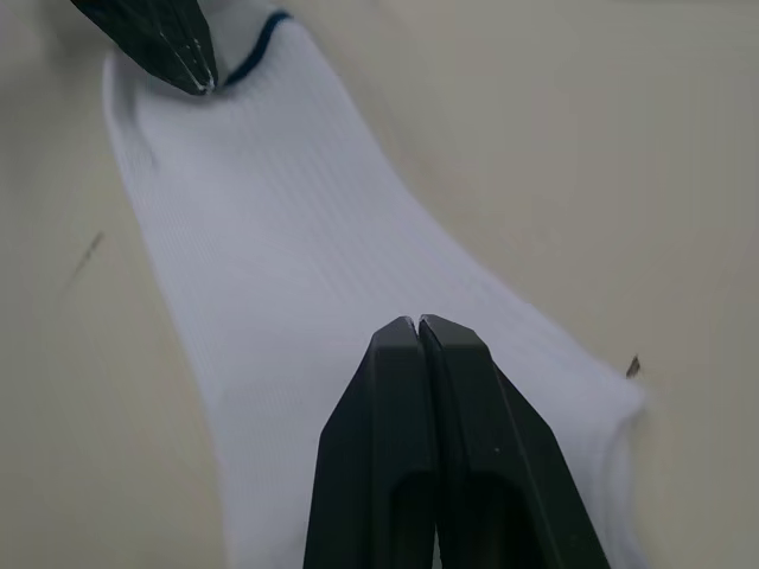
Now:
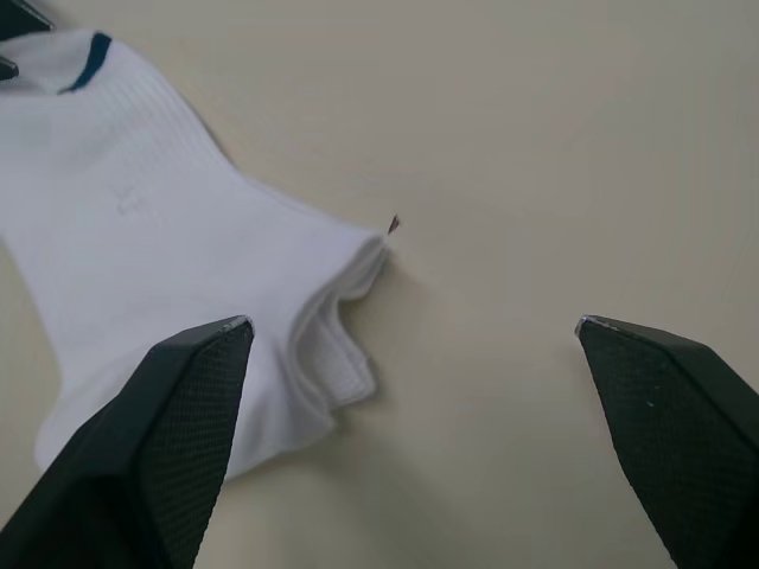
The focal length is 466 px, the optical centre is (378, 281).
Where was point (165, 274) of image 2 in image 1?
[332, 334]
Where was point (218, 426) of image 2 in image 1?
on the gripper
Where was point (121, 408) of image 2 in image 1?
on the gripper
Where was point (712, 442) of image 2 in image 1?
on the gripper
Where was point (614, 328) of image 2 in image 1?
on the gripper
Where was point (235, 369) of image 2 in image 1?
on the gripper
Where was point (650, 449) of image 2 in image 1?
on the gripper
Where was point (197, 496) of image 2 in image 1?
on the gripper
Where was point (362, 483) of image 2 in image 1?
out of view
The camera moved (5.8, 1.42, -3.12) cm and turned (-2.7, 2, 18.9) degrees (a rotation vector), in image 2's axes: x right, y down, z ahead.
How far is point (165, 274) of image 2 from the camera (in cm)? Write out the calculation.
In image 1: (332, 334)
Lens distortion: small
Without the rotation = (332, 334) rotated by (2.7, -2, -18.9) degrees = (332, 327)
Parallax in x = 332 - 165 = 167 px
Pixels from centre = 332 - 378 = -46 px
Depth = (focal length × move right - pixels from centre × move ahead) / parallax = (466 × 5.8 - (-46) × (-3.12)) / 167 = (2702.8 - 143.52) / 167 = 2559.28 / 167 = 15.3 cm
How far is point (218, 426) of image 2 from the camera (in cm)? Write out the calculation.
In image 1: it moves with the camera, so can't triangulate
Depth ≈ 8.0 cm
